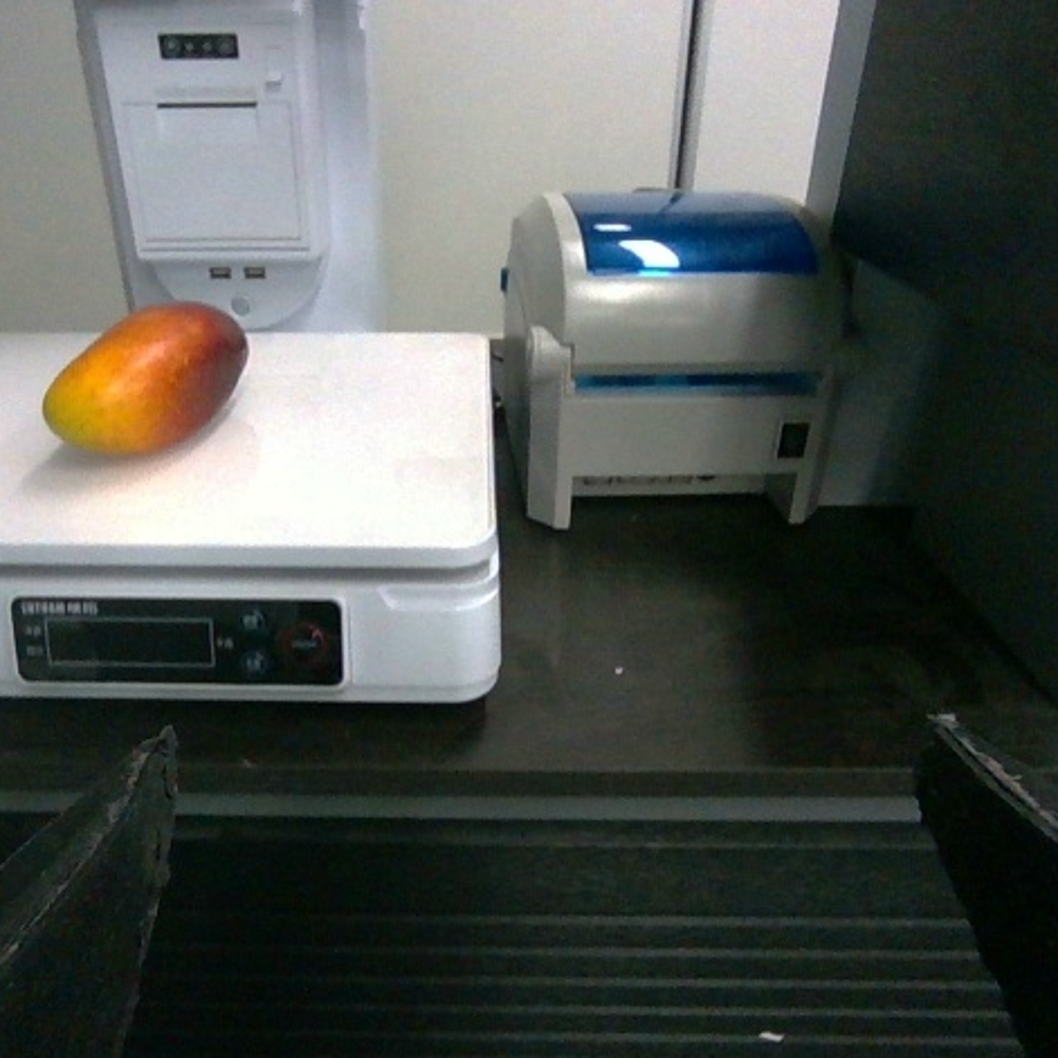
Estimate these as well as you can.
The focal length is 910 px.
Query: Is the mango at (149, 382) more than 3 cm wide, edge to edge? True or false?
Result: True
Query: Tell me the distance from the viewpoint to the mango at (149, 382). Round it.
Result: 0.39 m
